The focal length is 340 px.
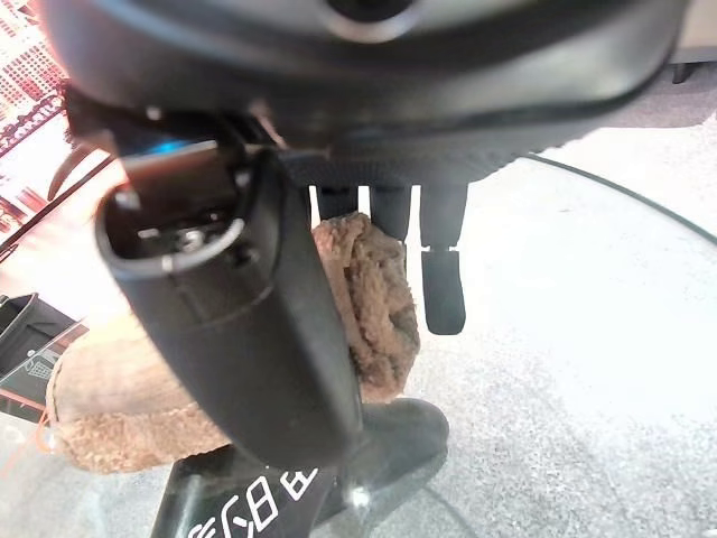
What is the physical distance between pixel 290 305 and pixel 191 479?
16.2 centimetres

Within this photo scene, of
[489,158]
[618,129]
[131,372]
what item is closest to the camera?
[489,158]

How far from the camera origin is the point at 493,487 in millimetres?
408

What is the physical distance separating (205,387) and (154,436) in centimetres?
10.4

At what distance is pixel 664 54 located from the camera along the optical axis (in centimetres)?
5.3

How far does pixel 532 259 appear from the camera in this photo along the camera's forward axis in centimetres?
58.0

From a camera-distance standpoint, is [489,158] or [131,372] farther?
[131,372]

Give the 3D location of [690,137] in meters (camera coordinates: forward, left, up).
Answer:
(0.585, -0.580, 0.246)

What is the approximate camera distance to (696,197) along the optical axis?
1.688ft

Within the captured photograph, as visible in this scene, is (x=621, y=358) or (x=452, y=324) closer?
(x=452, y=324)

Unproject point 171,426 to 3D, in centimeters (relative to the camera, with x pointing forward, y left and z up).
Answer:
(13.9, 7.7, -6.1)

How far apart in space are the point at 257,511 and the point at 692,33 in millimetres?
924

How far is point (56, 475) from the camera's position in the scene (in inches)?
33.06

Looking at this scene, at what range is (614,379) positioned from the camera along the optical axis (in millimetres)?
422

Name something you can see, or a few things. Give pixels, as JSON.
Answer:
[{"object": "cloth", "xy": [374, 309]}]

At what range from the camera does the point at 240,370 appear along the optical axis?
65mm

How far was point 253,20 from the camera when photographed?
0.146 ft

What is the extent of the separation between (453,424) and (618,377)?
0.215 metres
